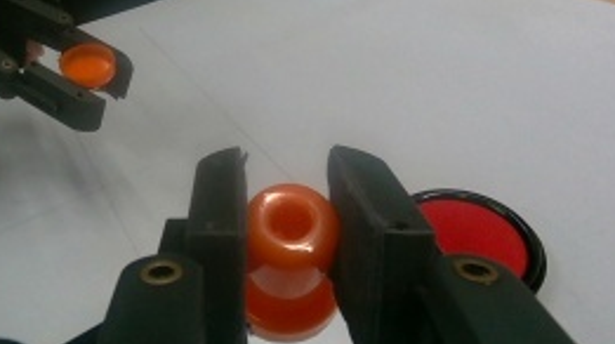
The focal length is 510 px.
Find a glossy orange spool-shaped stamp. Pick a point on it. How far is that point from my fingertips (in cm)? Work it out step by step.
Where the fingertips would meet: pixel (281, 201), depth ≈ 11.2 cm
Glossy orange spool-shaped stamp: pixel (293, 220), depth ≈ 9.2 cm
Forward = object depth - fingertip depth = 9.2 - 11.2 = -2.0 cm
Right of the fingertips ≈ 0.0 cm
Down from the fingertips ≈ 0.2 cm
Total distance = √(forward² + right² + down²) = √((-2.0)² + 0.0² + 0.2²) = 2.0 cm
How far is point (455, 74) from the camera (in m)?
0.338
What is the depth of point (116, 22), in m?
0.476
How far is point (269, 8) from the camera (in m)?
0.456
